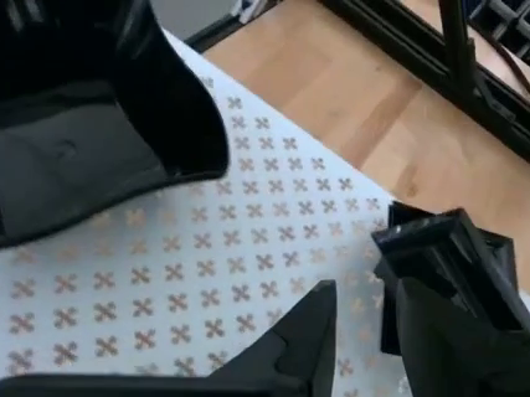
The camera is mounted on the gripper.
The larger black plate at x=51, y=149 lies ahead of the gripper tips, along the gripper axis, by 4.7 cm.
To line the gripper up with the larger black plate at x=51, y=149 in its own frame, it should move 10.9 cm left and 3.1 cm up.
